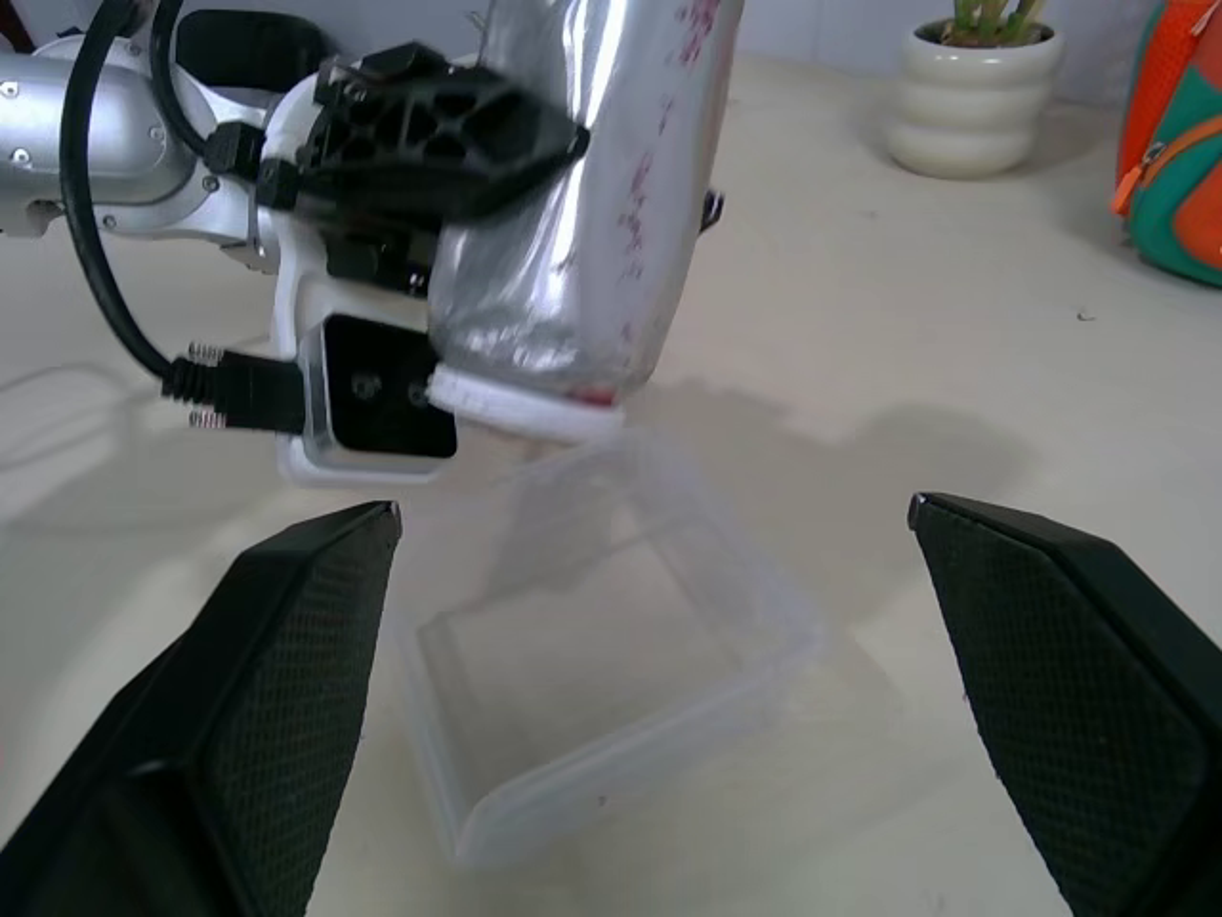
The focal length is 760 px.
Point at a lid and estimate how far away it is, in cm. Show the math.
Pixel: (510, 409)
Endpoints: (431, 387), (615, 431)
Span in pixels = sqrt((615 - 431)^2 + (431 - 387)^2) = 189 px
True span ≈ 4.0 cm
Distance from the camera = focal length * true span / span in pixels = 760 * 4.0 / 189 = 16.1 cm
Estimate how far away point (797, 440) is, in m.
0.313
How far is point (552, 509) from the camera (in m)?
0.294
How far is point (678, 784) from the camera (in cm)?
20.5
